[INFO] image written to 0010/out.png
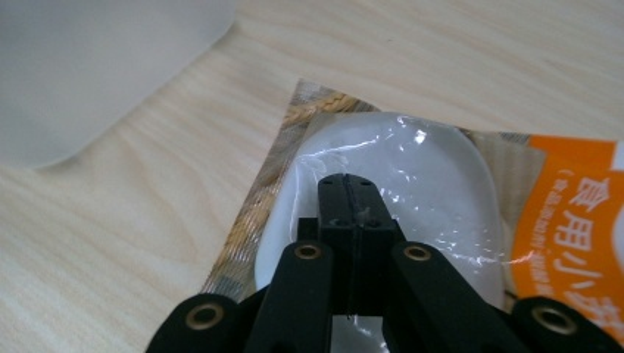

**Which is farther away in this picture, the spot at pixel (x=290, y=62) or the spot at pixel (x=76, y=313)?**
spot at pixel (x=290, y=62)

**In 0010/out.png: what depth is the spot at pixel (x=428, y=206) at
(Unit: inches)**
4.6

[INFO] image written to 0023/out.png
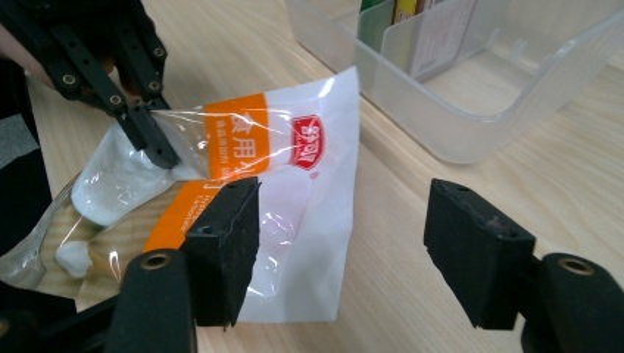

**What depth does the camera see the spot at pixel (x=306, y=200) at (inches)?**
7.6

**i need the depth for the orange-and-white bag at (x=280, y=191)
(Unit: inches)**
7.4

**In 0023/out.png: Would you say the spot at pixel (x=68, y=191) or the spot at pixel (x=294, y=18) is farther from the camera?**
spot at pixel (x=294, y=18)

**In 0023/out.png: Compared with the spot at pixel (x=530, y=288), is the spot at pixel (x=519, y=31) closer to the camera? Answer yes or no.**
No

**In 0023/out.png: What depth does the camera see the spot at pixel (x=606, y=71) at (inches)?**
9.9

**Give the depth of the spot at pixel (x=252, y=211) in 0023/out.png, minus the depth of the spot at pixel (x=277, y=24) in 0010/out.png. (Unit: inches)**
-3.6

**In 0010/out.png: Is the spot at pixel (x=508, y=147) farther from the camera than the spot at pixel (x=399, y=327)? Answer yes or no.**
Yes

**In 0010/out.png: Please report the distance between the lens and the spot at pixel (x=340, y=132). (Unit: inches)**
5.0

